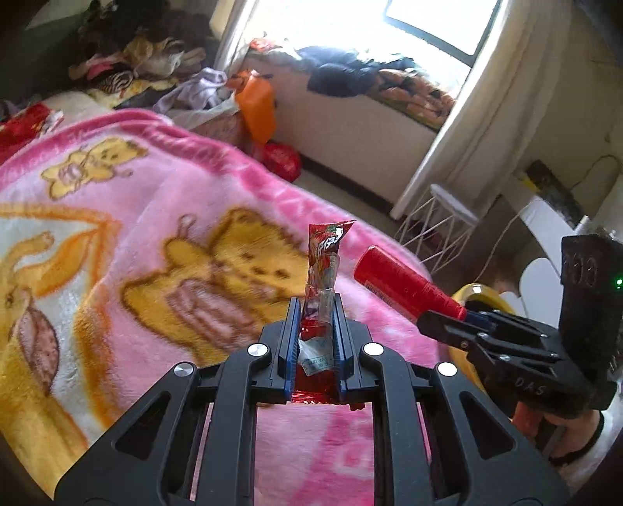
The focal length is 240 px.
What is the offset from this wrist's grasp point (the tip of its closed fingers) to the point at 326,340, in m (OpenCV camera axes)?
(0.007, 0.004, -0.035)

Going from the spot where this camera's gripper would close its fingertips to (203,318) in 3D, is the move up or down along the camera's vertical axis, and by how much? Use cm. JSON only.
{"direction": "down", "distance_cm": 2.5}

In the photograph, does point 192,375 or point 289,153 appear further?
point 289,153

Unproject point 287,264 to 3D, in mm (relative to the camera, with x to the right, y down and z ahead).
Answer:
(-27, 19, 269)

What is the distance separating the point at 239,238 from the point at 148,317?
0.448ft

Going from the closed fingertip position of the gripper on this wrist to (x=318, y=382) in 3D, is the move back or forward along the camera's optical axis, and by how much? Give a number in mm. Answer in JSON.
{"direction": "back", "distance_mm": 46}

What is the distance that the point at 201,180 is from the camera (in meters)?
0.31

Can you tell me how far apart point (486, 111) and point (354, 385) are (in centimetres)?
143.8

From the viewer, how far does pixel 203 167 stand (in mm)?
341

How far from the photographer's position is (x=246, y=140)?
1.33 m

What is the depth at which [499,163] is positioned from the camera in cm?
98.2

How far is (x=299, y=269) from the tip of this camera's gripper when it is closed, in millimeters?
140

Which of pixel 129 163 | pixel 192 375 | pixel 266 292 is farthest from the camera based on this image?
pixel 129 163

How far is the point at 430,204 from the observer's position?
1096 mm

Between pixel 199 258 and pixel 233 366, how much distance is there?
0.19 m

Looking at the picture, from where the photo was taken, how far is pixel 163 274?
19.6 centimetres

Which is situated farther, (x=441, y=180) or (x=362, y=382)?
(x=441, y=180)

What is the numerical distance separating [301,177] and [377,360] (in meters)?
1.54

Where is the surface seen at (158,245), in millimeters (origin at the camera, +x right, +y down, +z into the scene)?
(-157, -2, 211)

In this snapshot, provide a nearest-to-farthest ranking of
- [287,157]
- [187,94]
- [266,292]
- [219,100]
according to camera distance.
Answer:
[266,292] → [187,94] → [219,100] → [287,157]

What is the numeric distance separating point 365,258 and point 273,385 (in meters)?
0.13

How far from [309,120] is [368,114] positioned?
0.38 meters

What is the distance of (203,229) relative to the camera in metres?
0.25

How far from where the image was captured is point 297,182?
147.0cm

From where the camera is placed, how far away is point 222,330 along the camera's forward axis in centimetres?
18.3

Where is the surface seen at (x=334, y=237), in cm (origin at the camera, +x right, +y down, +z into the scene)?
(1.3, -0.6, 13.1)

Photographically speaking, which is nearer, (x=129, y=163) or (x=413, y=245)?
(x=129, y=163)
